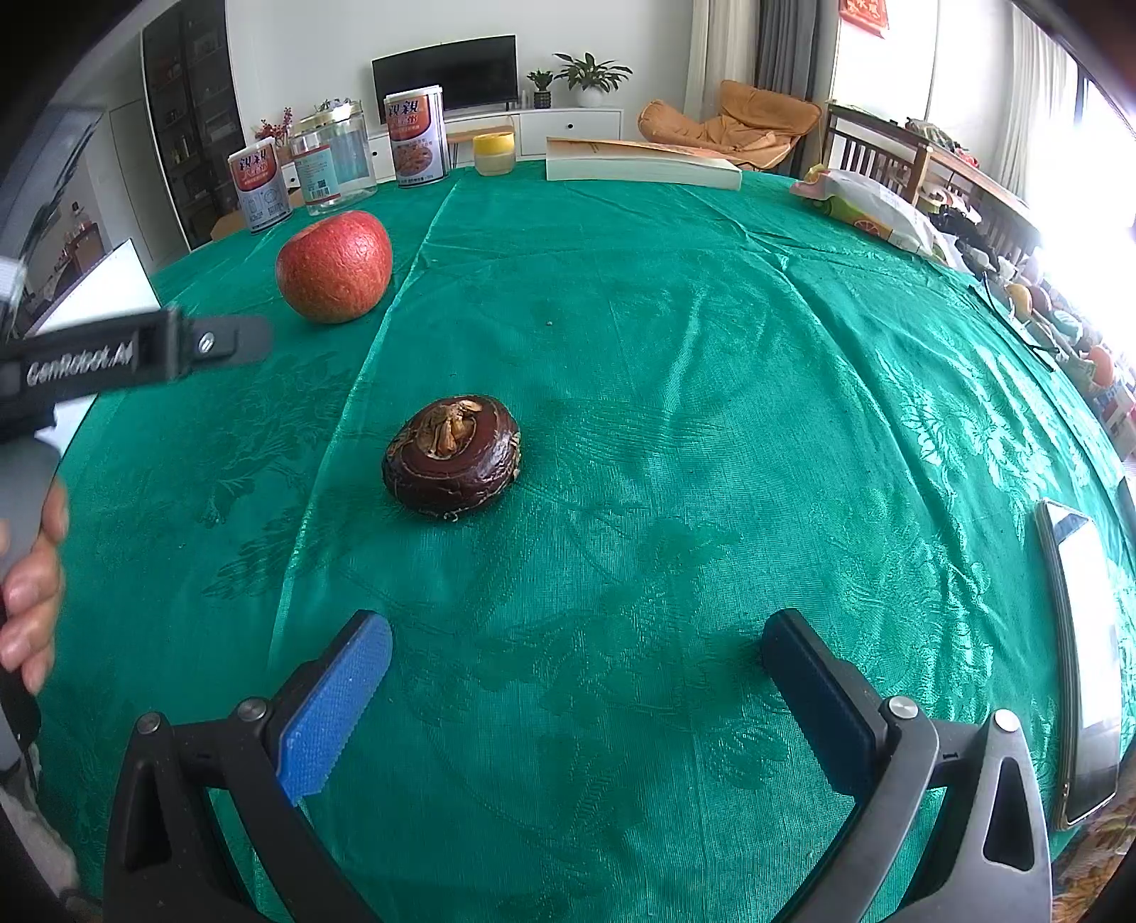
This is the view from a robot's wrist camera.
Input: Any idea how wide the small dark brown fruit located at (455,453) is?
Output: around 4.4 cm
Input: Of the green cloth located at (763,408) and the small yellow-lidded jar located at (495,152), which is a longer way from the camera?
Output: the small yellow-lidded jar
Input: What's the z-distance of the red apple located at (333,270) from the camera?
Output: around 17.3 cm
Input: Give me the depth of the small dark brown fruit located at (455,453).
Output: around 12.5 cm
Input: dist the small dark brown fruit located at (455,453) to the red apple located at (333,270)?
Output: around 13.7 cm
